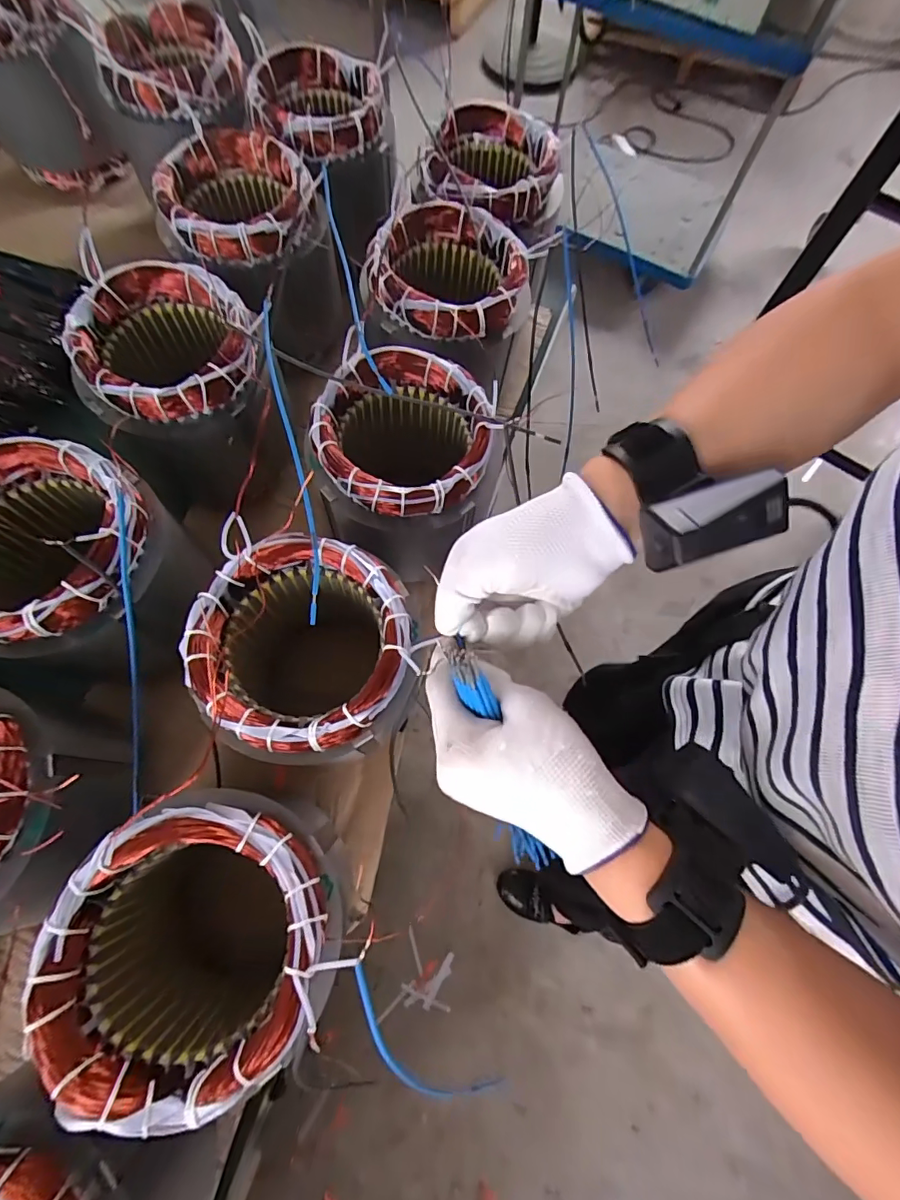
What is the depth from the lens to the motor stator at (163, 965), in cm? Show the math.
Edges: (185, 793), (185, 1133)
Real size across the line of sight ≈ 21.9 cm
Size in the image = 1133 - 793 = 340 px
Focal length ≈ 490 px
Depth = focal length * real size / size in the image = 490 * 21.9 / 340 = 31.6 cm
